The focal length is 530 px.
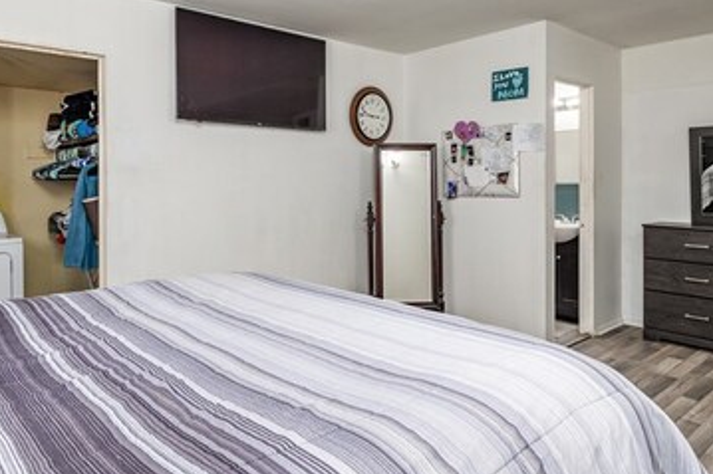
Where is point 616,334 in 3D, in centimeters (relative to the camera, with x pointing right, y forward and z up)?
(200, 428, -72)

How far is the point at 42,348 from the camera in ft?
4.56

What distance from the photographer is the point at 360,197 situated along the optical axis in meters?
4.21

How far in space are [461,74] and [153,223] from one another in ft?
8.20

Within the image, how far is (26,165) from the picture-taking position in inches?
154

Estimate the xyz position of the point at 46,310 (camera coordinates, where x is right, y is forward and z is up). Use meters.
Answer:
(-1.02, 1.75, -0.23)

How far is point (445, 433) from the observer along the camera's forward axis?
923 millimetres

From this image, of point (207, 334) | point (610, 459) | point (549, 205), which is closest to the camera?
point (610, 459)

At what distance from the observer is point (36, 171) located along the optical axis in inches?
155

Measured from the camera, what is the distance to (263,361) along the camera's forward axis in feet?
4.10

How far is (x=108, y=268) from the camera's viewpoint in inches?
114

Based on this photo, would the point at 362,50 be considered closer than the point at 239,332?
No

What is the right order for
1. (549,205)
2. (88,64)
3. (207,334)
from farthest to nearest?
1. (549,205)
2. (88,64)
3. (207,334)

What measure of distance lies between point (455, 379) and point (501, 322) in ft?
9.79

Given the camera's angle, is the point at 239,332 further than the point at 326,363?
Yes

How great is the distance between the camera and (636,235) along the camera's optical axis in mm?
4415

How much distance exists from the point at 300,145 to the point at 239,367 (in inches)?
107

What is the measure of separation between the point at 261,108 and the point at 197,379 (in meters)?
2.62

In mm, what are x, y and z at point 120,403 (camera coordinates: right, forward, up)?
(-457, 1044, -314)

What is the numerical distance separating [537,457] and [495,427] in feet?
0.30

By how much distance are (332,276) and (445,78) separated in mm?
1796

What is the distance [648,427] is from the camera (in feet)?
4.06

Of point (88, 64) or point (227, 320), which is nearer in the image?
point (227, 320)
